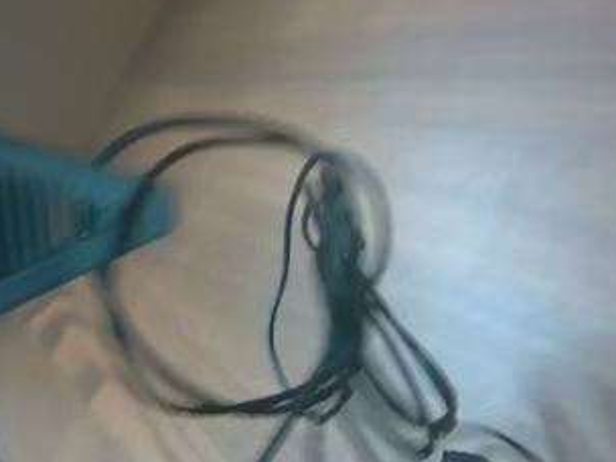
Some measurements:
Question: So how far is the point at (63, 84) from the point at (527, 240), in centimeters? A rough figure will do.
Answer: About 71 centimeters, straight-line.

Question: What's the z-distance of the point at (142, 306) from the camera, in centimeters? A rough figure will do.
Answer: It's roughly 68 centimeters from the lens.

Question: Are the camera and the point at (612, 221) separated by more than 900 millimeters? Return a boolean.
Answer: false

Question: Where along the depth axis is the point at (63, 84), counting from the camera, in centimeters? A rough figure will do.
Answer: About 91 centimeters from the camera.

